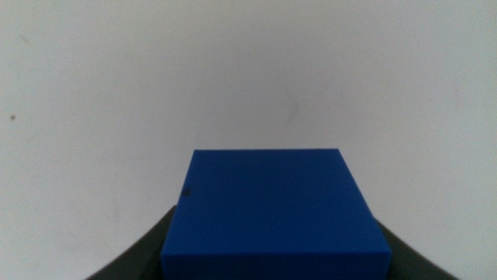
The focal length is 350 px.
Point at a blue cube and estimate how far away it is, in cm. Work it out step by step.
Location: (273, 211)
Edge pixels: (174, 214), (371, 214)
Size in the image = 371 - 174 = 197 px
Actual size ≈ 5.4 cm
Distance = focal length * actual size / size in the image = 350 * 5.4 / 197 = 9.6 cm
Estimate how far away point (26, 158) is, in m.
0.276
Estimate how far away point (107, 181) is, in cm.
27.7
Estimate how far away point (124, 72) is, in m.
0.263
